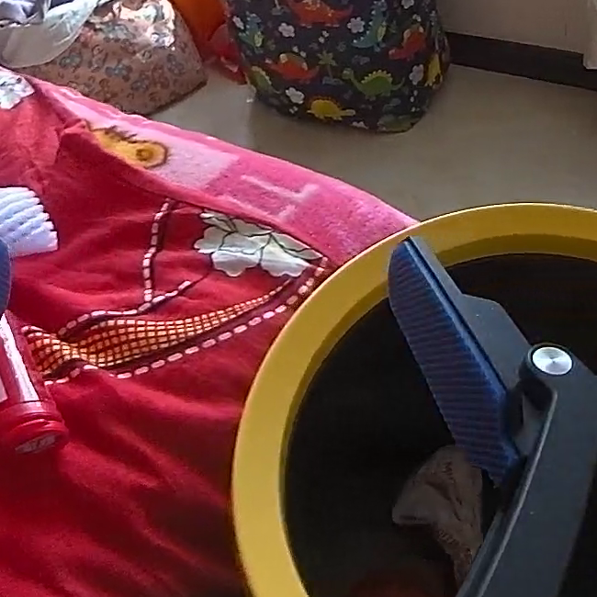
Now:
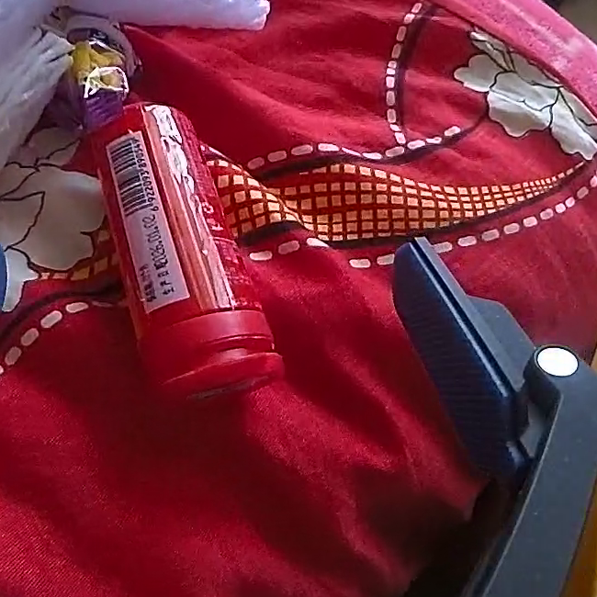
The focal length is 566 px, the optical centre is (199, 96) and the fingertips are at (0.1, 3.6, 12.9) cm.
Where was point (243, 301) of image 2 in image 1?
[43, 399]
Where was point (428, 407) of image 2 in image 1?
[176, 449]
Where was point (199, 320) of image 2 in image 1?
[13, 407]
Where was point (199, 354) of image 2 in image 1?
[15, 423]
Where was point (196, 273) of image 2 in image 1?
[11, 386]
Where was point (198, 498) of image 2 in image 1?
[44, 512]
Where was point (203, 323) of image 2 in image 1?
[14, 409]
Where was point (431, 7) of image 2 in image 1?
[174, 204]
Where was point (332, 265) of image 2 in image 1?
[98, 378]
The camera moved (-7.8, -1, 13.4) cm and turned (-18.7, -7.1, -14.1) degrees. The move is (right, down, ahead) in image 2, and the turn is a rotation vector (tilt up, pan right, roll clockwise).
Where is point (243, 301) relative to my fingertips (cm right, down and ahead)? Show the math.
In image 1: (43, 399)
Lens distortion: too large to triangulate
Estimated depth ≈ 13.3 cm
Right of the camera ≈ 1.1 cm
Down from the camera ≈ 5.1 cm
Offset = (right, down, depth) − fingertips = (1.1, 5.1, 13.3) − (0.1, 3.6, 12.9) = (1.0, 1.5, 0.4) cm
Between the fingers? maybe
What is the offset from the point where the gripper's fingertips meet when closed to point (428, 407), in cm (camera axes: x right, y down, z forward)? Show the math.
In image 1: (176, 449)
Lens distortion: too large to triangulate
Estimated depth ≈ 13.9 cm
Right of the camera ≈ 6.8 cm
Down from the camera ≈ 9.2 cm
Offset = (right, down, depth) − fingertips = (6.8, 9.2, 13.9) − (0.1, 3.6, 12.9) = (6.7, 5.6, 1.0) cm
Between the fingers? no
